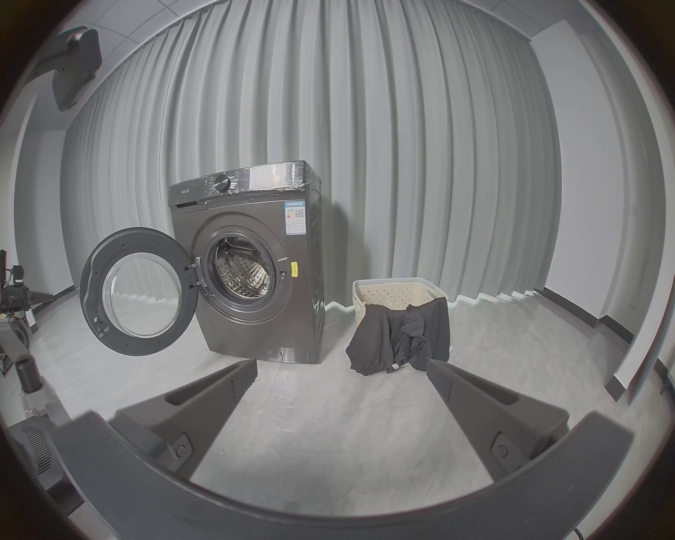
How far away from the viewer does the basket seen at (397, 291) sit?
897 mm.
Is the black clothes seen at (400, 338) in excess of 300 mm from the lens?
Yes.
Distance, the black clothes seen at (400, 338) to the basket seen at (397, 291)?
294 mm.
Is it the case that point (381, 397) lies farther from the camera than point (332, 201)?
No.
